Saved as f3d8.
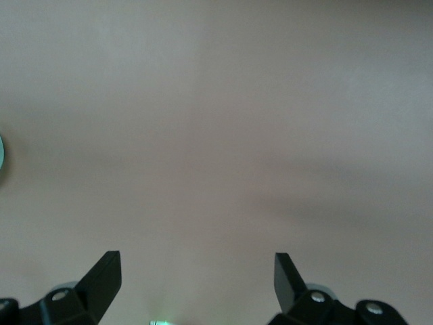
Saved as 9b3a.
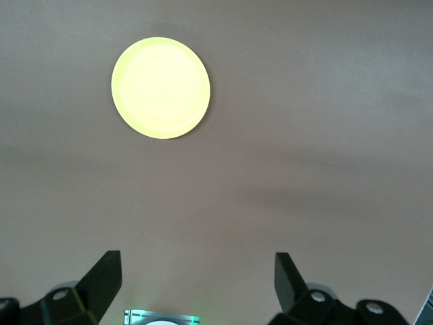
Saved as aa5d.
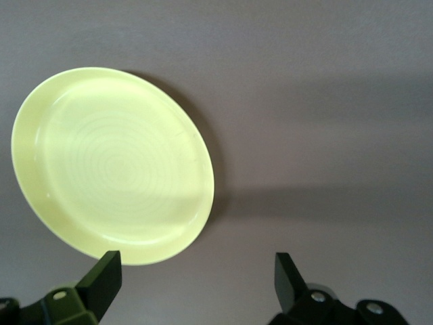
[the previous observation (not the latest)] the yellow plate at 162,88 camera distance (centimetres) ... 51
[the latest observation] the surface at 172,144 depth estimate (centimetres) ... 22
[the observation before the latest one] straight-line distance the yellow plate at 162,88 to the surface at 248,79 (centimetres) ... 17
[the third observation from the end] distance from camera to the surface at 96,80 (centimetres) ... 53
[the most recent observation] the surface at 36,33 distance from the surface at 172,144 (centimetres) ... 14
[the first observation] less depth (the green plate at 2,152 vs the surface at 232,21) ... surface at 232,21
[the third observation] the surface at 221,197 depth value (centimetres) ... 24
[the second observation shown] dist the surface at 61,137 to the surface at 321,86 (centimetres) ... 54
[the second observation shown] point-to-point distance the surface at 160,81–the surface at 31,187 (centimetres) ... 37
